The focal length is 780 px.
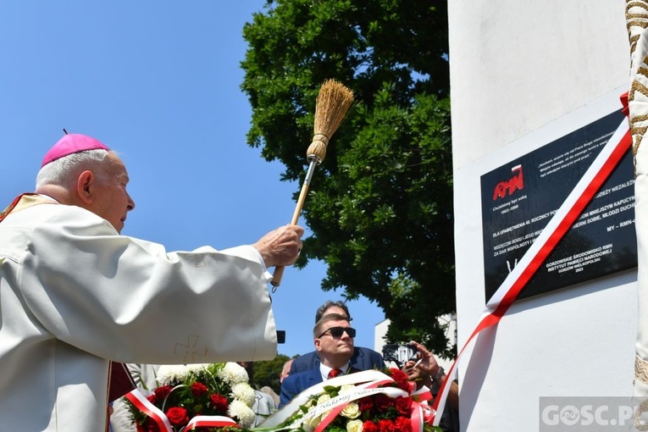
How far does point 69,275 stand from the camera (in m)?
3.28

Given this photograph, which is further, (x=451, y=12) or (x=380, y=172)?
(x=380, y=172)

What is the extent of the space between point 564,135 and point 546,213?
1.33 ft

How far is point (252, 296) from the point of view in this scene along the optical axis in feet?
11.9

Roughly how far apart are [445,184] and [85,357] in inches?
302

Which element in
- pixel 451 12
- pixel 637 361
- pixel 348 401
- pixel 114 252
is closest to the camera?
pixel 637 361

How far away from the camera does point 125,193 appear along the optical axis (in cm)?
403

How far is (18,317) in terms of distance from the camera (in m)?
3.25

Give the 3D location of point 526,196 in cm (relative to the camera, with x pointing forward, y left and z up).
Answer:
(416, -108, 11)

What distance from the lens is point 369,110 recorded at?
11648mm

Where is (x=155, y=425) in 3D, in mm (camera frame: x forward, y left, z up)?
(4324, 930, -1156)

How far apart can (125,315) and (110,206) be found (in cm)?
86

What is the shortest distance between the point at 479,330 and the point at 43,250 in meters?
2.32

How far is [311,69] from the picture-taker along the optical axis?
11883mm

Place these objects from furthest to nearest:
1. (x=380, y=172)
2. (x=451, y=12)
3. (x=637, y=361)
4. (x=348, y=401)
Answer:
(x=380, y=172), (x=451, y=12), (x=348, y=401), (x=637, y=361)

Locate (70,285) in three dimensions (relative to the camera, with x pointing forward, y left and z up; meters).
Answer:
(3.27, 1.06, -0.29)

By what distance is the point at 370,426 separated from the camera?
13.3 ft

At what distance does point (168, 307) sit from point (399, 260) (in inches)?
313

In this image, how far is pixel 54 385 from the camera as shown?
3.19m

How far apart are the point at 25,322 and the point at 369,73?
9.26 meters

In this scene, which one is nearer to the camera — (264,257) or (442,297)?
(264,257)

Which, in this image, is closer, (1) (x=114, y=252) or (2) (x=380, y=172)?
(1) (x=114, y=252)

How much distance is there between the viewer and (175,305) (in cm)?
339
